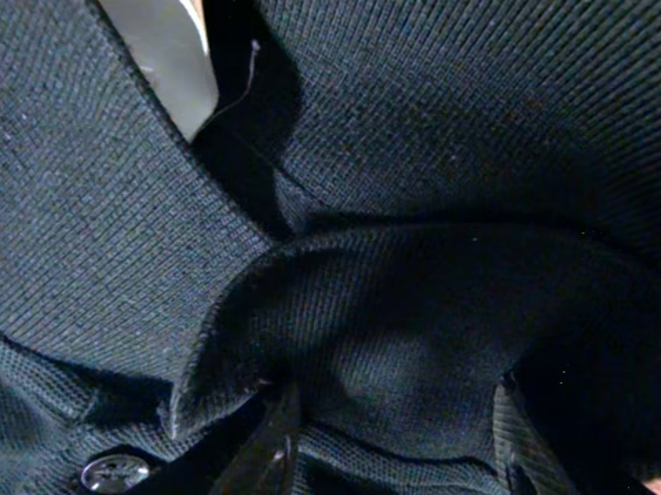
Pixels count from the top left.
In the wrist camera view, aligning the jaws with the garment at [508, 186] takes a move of 1 inch right and 2 inches up.
